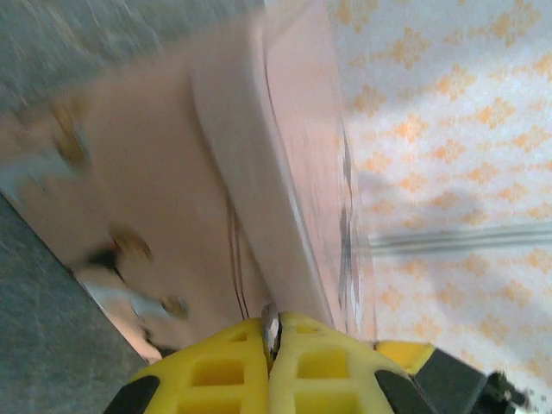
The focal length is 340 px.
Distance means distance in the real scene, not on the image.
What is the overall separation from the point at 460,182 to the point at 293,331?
26.95 inches

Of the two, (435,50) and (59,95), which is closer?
(59,95)

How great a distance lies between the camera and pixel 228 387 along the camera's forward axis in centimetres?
5.9

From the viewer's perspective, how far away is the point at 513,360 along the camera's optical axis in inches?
24.99

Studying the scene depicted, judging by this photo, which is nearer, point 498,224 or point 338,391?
point 338,391

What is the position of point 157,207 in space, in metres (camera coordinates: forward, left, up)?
(0.091, 0.031, 0.000)

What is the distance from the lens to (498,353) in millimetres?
649

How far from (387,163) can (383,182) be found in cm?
5.4

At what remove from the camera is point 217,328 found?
11.7 centimetres

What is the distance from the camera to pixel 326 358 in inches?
2.81

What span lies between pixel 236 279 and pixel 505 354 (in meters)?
0.757

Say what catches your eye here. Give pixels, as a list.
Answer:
- tin (172,190)

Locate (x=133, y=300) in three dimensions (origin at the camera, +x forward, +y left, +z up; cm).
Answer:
(11.8, 4.8, -3.2)

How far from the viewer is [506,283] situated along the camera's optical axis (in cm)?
71.2

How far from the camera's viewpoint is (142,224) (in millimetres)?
96

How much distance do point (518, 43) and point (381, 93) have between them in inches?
6.98

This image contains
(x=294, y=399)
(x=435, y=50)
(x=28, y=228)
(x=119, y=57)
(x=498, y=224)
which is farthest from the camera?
(x=498, y=224)

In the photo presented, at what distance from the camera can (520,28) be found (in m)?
0.424
